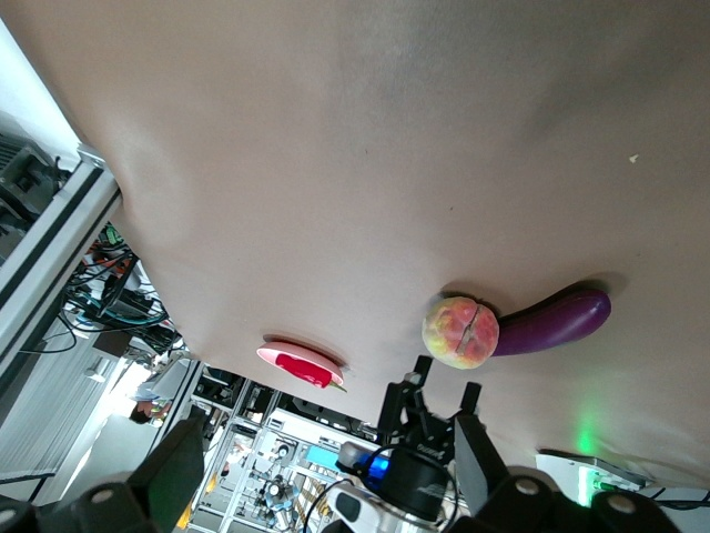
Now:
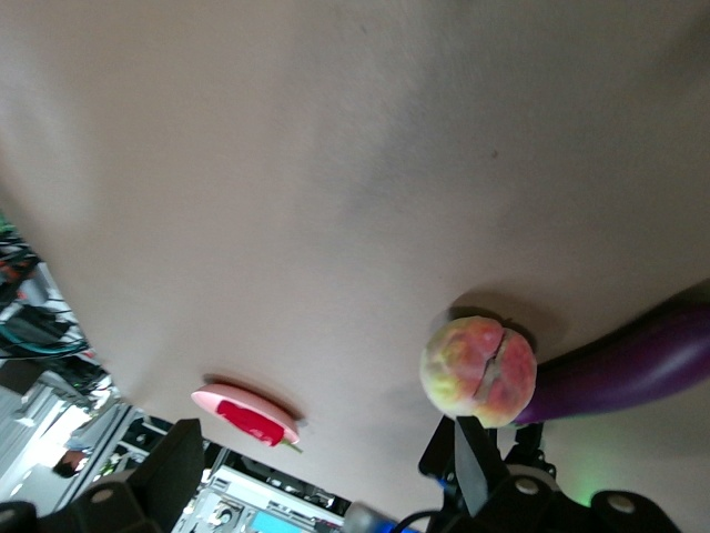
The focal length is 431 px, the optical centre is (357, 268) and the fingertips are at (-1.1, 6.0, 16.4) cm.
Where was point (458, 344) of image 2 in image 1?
[446, 318]
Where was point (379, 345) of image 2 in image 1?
[398, 313]
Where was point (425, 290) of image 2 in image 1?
[424, 278]
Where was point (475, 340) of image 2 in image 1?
[457, 314]
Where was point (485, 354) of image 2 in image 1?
[464, 323]
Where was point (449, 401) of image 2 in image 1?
[441, 353]
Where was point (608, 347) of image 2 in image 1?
[540, 314]
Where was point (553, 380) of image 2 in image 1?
[503, 332]
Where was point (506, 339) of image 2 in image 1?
[478, 312]
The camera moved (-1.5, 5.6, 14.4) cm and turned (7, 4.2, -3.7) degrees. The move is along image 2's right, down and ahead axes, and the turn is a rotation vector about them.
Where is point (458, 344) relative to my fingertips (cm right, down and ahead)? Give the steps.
Match in image 1: (446, 318)
Lens distortion: small
Corrected for the turn = (446, 318) rotated by (-7, -4.2, 3.7) degrees = (410, 376)
Parallax in x = 410 - 458 = -48 px
Pixels from centre = 410 - 357 = 53 px
Depth = (focal length * move right - pixels from centre * move ahead) / parallax = (431 * (-1.5) - 53 * 14.4) / (-48) = (-646.5 - 763.2) / (-48) = -1409.7 / (-48) = 29.4 cm
Right of the camera = (x - centre x) * depth / focal length = (458 - 357) * 29.4 / 431 = 6.9 cm
Down from the camera = (y - centre y) * depth / focal length = (344 - 268) * 29.4 / 431 = 5.2 cm
Offset = (right, down, depth) - fingertips = (6.9, 5.2, 29.4) - (-1.1, 6.0, 16.4) = (8.0, -0.8, 13.0) cm
If I closed now, would that point be between the fingertips? no
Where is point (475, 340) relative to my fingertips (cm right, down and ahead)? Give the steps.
Match in image 1: (457, 314)
Lens distortion: small
Corrected for the turn = (457, 314) rotated by (-7, -4.2, 3.7) degrees = (421, 373)
Parallax in x = 421 - 475 = -54 px
Pixels from centre = 421 - 357 = 64 px
Depth = (focal length * move right - pixels from centre * move ahead) / parallax = (431 * (-1.5) - 64 * 14.4) / (-54) = (-646.5 - 921.6) / (-54) = -1568.1 / (-54) = 29.0 cm
Right of the camera = (x - centre x) * depth / focal length = (475 - 357) * 29.0 / 431 = 7.9 cm
Down from the camera = (y - centre y) * depth / focal length = (340 - 268) * 29.0 / 431 = 4.8 cm
Offset = (right, down, depth) - fingertips = (7.9, 4.8, 29.0) - (-1.1, 6.0, 16.4) = (9.0, -1.2, 12.6) cm
If I closed now, would that point be between the fingertips? no
